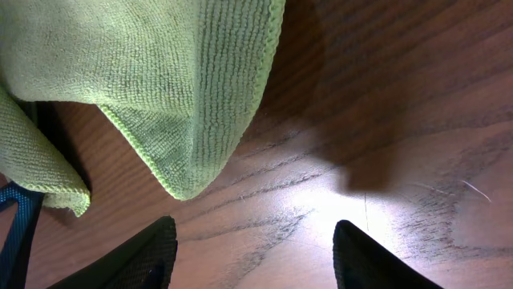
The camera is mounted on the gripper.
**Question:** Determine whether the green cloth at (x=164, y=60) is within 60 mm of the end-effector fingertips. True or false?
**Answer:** False

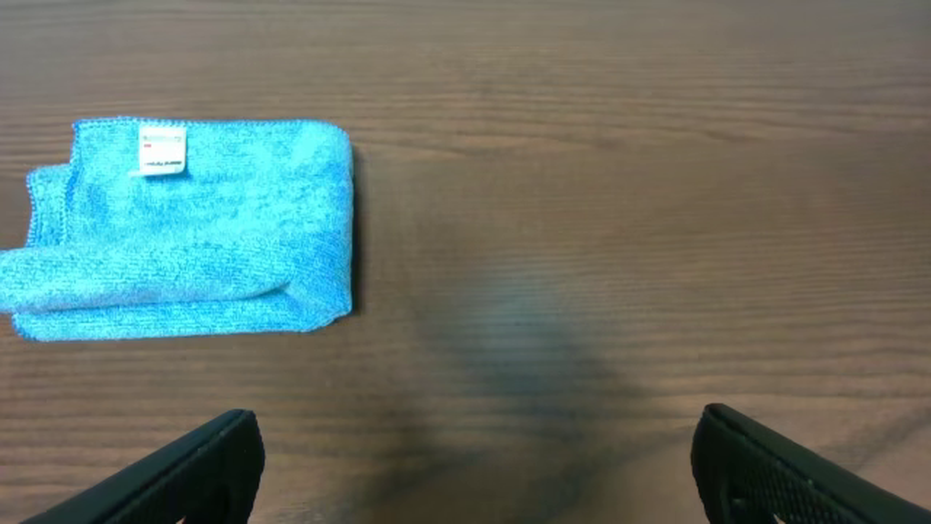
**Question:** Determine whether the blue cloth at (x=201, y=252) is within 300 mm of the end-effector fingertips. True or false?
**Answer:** True

